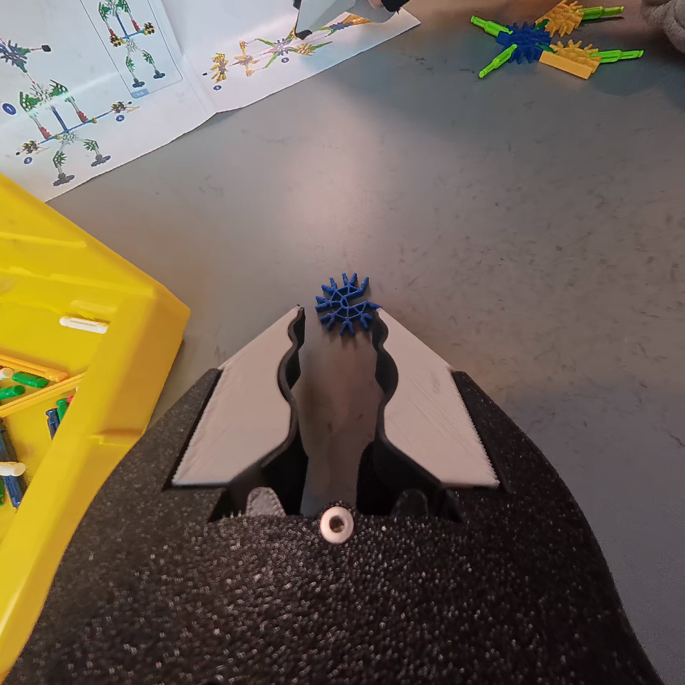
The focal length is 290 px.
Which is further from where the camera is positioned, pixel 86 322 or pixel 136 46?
pixel 136 46

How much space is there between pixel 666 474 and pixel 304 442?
0.163 meters

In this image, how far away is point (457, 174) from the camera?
7.52 inches

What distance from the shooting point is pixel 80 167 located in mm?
226

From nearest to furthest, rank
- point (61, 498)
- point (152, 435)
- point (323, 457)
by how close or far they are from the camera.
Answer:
point (152, 435) < point (61, 498) < point (323, 457)

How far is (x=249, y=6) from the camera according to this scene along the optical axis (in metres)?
0.248

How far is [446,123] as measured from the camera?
0.678ft

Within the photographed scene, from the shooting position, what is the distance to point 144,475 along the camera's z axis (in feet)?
0.209

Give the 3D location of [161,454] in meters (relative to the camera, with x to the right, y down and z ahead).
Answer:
(-0.043, 0.027, 0.068)

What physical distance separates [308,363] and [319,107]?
206 millimetres

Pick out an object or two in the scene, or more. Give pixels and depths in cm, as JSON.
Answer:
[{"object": "grey table", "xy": [482, 259], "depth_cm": 16.9}, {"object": "small assembly", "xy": [526, 40], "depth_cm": 21.3}, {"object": "blue snowflake-shaped connector", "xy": [344, 304], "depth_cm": 16.0}, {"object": "yellow parts box", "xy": [111, 333], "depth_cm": 11.7}]

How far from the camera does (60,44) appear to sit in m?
0.212

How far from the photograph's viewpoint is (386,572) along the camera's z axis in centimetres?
4.6

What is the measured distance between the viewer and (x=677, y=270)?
15.5cm

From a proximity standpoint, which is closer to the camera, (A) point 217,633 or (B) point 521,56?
(A) point 217,633

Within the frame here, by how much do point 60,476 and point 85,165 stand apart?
0.809 feet

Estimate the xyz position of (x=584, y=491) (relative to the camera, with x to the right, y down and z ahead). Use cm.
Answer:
(10.7, 6.6, 12.7)

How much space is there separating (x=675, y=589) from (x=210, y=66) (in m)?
0.441
